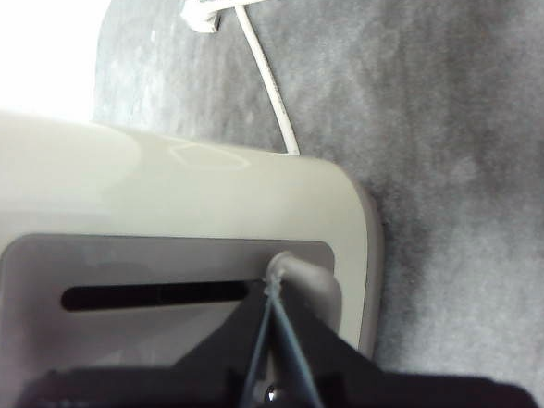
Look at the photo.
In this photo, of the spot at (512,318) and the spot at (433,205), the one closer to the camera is the spot at (512,318).
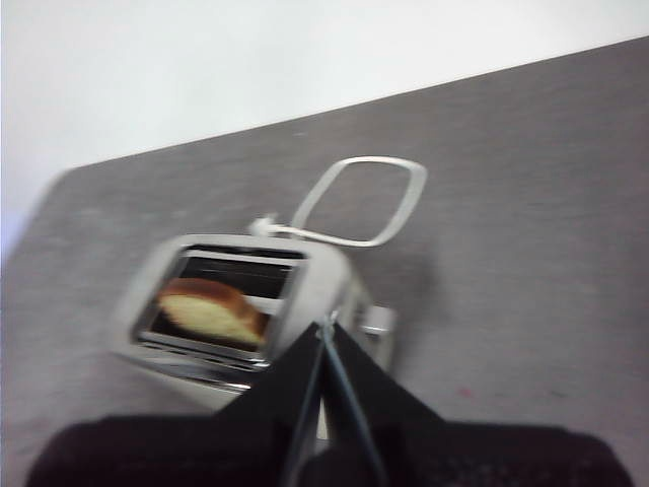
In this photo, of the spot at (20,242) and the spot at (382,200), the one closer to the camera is the spot at (382,200).
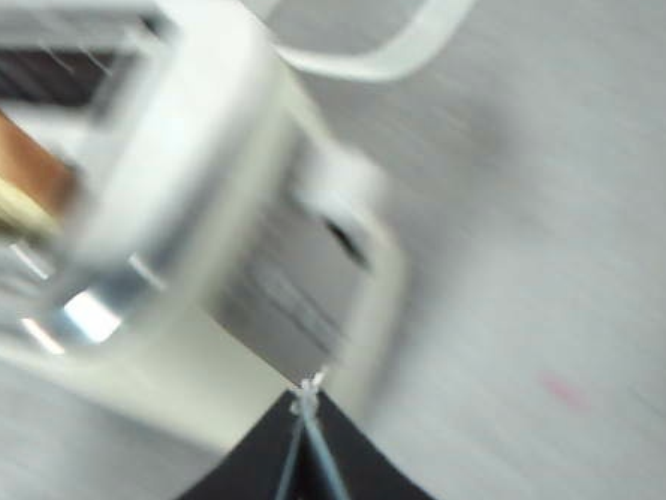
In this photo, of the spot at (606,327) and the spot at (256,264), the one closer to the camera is the spot at (256,264).
